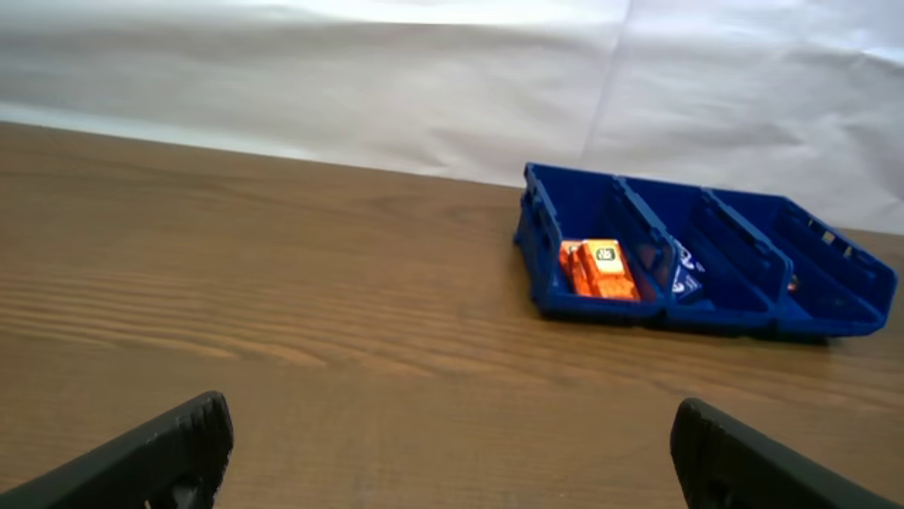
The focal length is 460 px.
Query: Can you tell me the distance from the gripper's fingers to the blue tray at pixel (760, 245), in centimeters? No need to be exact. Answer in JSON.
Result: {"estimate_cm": 41}
